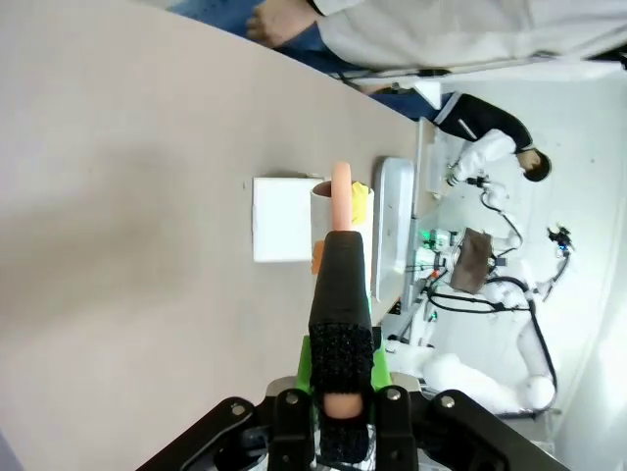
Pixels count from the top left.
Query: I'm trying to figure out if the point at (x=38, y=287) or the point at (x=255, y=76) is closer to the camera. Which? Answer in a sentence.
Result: Looking at the point at (x=38, y=287) and the point at (x=255, y=76), what sits nearer the lens is the point at (x=38, y=287).
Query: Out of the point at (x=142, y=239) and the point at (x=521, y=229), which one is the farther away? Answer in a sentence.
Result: Of the point at (x=142, y=239) and the point at (x=521, y=229), the one with the larger depth is the point at (x=521, y=229).
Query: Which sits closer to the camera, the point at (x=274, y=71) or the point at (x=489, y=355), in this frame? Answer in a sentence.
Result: Between the point at (x=274, y=71) and the point at (x=489, y=355), the one closer to the camera is the point at (x=274, y=71).
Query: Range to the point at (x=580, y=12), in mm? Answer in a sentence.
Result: From the viewpoint of this photo, the point at (x=580, y=12) is 350 mm away.
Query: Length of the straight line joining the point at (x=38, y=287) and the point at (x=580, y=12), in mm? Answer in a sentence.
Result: Measured point to point, the point at (x=38, y=287) and the point at (x=580, y=12) are 738 mm apart.
